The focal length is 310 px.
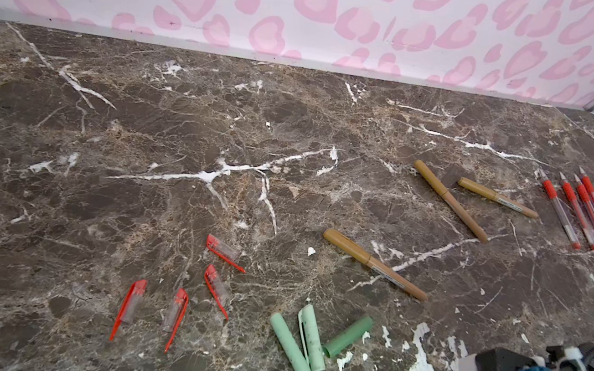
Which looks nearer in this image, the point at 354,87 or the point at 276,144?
the point at 276,144

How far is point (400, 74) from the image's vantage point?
59.5 cm

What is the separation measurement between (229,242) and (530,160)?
21.65 inches

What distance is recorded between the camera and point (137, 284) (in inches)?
10.62

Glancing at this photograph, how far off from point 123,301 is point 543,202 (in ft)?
2.02

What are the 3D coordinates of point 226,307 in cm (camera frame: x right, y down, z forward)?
(-6.9, 11.2, 28.8)

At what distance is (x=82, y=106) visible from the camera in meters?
0.35

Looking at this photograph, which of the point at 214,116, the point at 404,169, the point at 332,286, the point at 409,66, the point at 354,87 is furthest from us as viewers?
the point at 409,66

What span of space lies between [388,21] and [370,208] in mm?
296

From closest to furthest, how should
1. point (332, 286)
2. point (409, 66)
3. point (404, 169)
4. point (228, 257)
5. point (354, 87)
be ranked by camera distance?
point (228, 257) → point (332, 286) → point (404, 169) → point (354, 87) → point (409, 66)

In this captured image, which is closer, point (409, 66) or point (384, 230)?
point (384, 230)

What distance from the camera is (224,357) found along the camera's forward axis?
0.27m

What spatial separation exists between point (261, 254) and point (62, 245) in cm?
18.6

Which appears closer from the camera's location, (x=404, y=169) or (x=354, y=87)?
(x=404, y=169)

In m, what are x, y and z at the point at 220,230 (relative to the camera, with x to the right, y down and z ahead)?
(-0.082, 0.046, 0.326)

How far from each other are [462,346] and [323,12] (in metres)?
0.46

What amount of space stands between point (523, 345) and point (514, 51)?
0.49 meters

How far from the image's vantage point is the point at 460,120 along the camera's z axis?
55.7 cm

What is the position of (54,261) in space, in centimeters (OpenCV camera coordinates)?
(-21.7, 6.5, 26.5)

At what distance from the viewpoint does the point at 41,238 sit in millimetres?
271

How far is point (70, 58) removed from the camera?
38.1 centimetres

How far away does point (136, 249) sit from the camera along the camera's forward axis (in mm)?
290

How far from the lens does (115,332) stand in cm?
25.0
